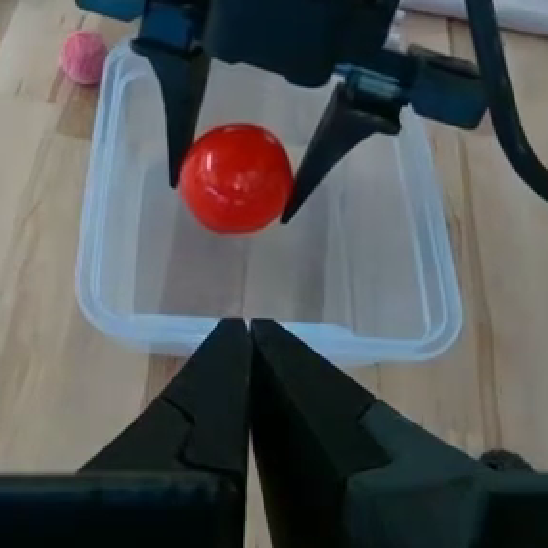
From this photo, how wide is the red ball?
58 millimetres
